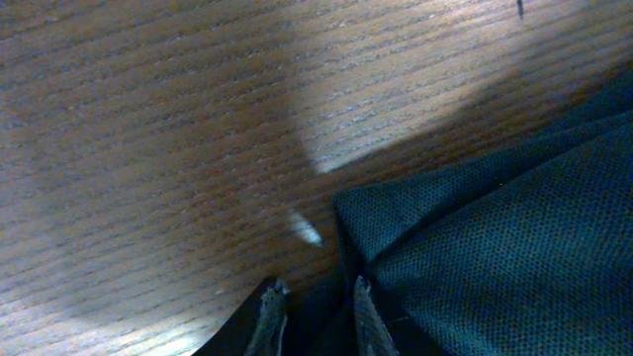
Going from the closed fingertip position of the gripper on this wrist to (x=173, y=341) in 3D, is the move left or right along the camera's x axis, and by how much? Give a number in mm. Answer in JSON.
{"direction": "left", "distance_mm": 41}

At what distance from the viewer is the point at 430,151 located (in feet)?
0.310

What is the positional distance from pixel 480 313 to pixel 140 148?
9.0cm

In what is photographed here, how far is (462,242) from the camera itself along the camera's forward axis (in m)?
0.078

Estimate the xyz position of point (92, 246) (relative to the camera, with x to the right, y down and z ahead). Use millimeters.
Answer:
(-58, 17, 81)

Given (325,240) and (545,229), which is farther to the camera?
(325,240)

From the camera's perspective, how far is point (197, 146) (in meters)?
0.080

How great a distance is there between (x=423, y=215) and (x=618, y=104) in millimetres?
73

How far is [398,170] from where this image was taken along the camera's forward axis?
94mm

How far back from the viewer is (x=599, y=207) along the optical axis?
70mm

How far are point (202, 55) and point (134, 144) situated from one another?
0.088ft

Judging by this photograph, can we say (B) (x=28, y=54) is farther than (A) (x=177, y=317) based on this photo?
No

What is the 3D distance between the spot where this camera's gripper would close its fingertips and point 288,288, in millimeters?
8

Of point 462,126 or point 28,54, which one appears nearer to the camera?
point 28,54

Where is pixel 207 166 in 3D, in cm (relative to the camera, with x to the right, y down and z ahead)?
(-2.8, -0.3, 8.2)

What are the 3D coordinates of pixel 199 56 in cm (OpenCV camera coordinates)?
(-2.8, -2.9, 7.5)

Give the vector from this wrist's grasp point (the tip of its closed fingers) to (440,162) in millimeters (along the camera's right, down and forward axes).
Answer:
(37, -39, 1)

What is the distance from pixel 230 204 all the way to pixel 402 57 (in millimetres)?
60

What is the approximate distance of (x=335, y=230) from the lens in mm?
94

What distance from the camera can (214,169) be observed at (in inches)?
3.25

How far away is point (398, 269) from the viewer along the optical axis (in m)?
0.083

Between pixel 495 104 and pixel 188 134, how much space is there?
87 millimetres

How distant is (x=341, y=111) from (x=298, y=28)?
0.023m

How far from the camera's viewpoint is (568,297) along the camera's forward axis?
0.235 ft
